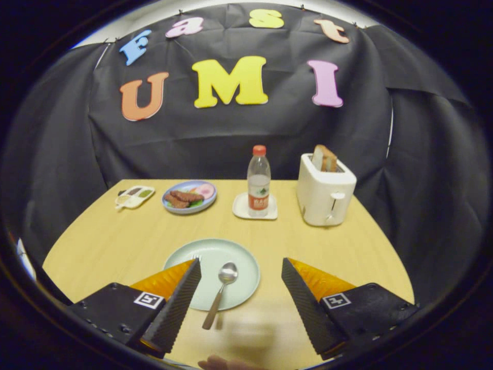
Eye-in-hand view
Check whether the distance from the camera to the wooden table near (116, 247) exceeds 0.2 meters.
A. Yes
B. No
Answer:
A.
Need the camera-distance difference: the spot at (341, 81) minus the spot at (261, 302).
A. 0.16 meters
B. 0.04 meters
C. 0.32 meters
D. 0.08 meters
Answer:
C.
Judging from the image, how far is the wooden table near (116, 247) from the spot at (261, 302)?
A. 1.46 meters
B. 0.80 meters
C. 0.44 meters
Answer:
C.
